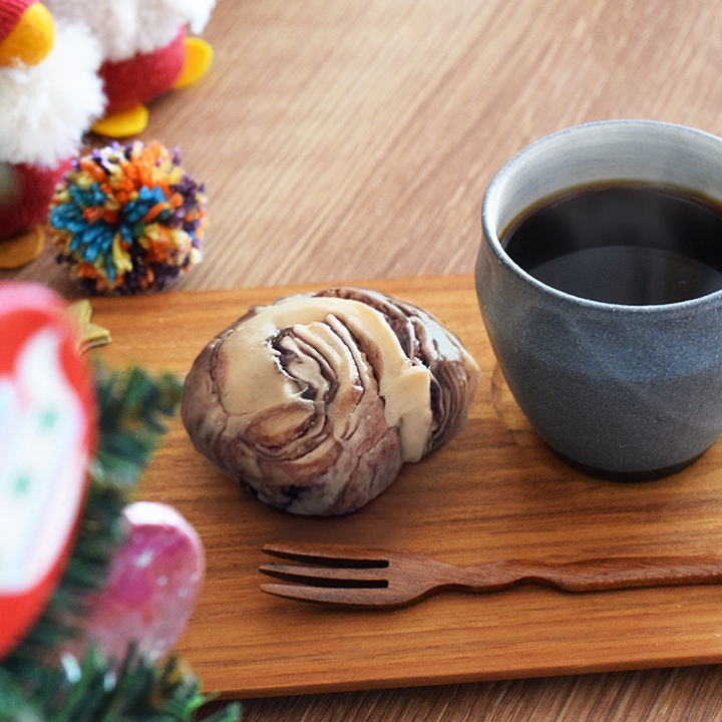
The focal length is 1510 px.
1. What distance separates the ceramic mug at x=653, y=349 from the camera?
approximately 396 mm
2. How distant is the ceramic mug at x=653, y=349 from the wooden fork at x=436, y=576?
approximately 86 mm
3. Guess how far the marbled chocolate pastry at x=327, y=397 is from the lens.
approximately 421 mm
4. How far off is the marbled chocolate pastry at x=327, y=397 from the point at x=147, y=153?
approximately 140 mm
5. Which one is farther, camera-wise: the multicolored pom-pom at x=127, y=219 or the wooden fork at x=436, y=576?
the multicolored pom-pom
6. Give the depth of the pink glittery ornament at x=147, y=584 relative to the camera.
approximately 323 mm
7. Is the point at x=332, y=345 nearer to the point the photo was taken from than the point at x=147, y=153? True or false?
true
